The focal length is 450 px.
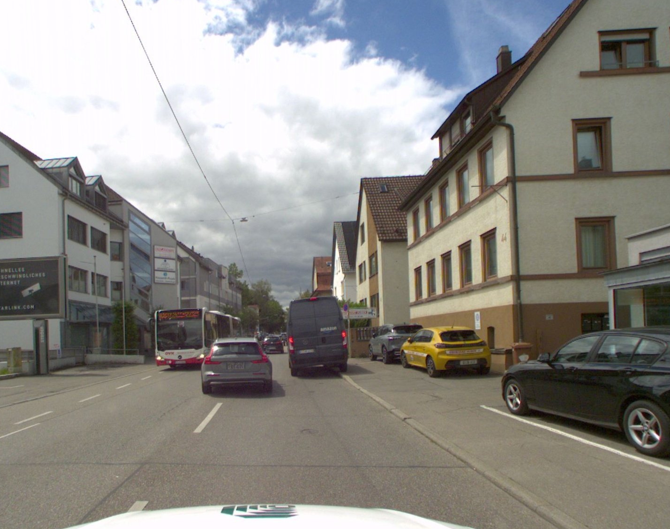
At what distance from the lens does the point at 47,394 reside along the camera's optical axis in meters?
11.8

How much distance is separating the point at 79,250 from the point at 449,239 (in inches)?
901

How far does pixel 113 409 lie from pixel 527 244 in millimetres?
12281

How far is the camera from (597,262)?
50.3ft

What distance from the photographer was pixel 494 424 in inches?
289

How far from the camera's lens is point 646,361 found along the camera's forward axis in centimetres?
593

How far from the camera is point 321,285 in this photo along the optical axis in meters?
72.9

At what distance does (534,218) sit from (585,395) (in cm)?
911

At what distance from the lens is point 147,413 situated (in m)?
8.18

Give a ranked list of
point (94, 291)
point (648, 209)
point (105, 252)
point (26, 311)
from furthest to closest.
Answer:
point (105, 252) → point (94, 291) → point (26, 311) → point (648, 209)

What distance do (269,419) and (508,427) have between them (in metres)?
3.79

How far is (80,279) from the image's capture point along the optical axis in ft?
92.6

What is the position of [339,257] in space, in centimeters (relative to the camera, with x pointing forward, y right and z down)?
(5037, 7, -63)

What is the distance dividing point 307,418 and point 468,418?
2685mm

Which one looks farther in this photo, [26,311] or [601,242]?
[26,311]

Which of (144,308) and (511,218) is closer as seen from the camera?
(511,218)

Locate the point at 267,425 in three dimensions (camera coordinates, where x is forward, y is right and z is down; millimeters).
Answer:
(7263, -1146, 2645)

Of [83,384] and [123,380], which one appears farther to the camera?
[123,380]

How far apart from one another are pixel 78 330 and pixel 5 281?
31.1ft

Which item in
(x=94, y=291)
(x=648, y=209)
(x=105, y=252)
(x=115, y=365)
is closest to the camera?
(x=648, y=209)

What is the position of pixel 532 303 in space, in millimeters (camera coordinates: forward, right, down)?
(14422, 5523, 1211)

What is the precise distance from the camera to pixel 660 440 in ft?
17.8

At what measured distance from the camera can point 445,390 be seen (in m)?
11.6
